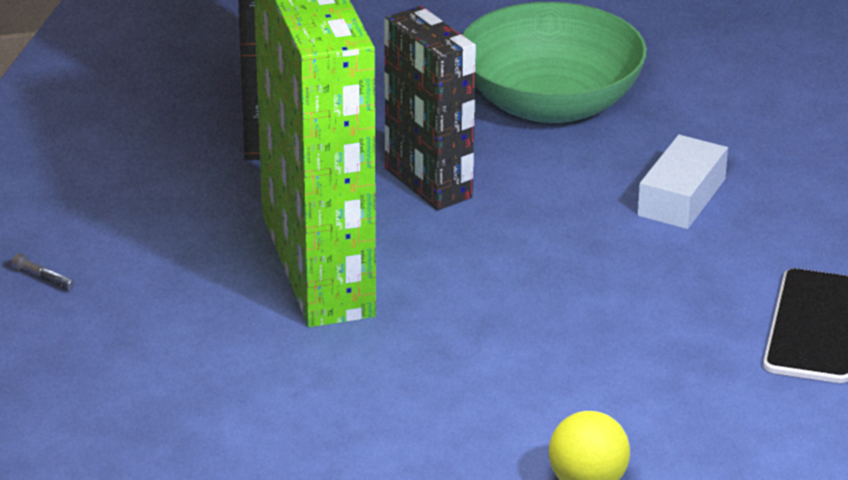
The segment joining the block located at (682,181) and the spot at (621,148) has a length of 0.13 meters.
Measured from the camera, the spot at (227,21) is 2.78 meters away.
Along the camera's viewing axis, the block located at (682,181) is 2.45 meters out.
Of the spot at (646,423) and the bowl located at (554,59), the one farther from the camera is the bowl located at (554,59).
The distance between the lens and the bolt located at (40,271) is 2.37 meters.
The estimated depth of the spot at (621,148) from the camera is 2.57 meters.
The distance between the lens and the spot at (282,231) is 2.37 meters.
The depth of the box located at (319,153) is 2.22 meters.
